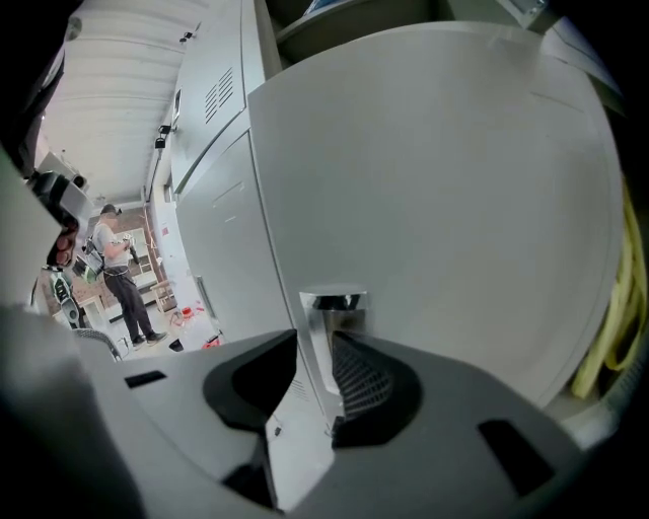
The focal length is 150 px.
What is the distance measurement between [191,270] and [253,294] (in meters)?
0.214

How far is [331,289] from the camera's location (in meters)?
0.123

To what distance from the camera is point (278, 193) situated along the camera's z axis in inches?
4.57

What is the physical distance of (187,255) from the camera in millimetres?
263

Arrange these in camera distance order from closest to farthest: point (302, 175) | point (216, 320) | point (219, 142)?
point (302, 175), point (219, 142), point (216, 320)

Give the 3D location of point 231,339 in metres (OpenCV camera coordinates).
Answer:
(-0.169, 0.160, 0.259)

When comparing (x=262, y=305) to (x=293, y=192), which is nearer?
(x=293, y=192)

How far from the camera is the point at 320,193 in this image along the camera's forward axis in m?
0.099

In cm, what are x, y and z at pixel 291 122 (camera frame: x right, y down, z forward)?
(-2.0, -10.2, 9.2)

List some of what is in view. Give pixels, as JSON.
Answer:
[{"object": "chrome handle", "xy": [330, 305]}, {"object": "locker door", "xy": [436, 204]}]

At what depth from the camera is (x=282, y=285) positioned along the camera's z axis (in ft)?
0.475

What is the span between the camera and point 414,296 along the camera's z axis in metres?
0.085

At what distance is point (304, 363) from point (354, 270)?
13.7 cm

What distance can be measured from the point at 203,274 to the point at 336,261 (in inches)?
9.98

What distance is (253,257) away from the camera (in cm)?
15.5

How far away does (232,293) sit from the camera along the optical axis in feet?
0.650

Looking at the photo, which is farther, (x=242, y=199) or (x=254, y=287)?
(x=254, y=287)

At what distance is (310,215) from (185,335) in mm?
1205
